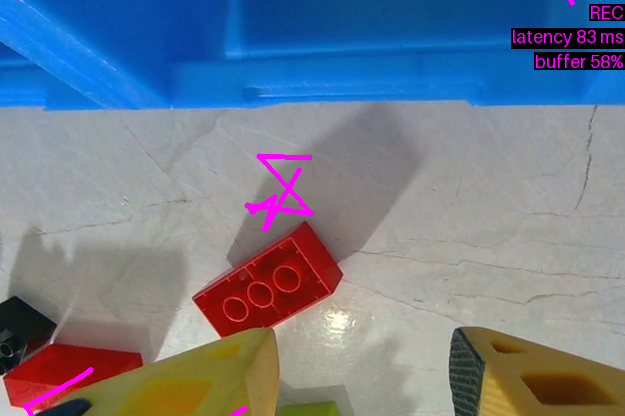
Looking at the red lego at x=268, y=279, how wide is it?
about 32 mm

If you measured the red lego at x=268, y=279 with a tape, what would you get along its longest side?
about 67 mm

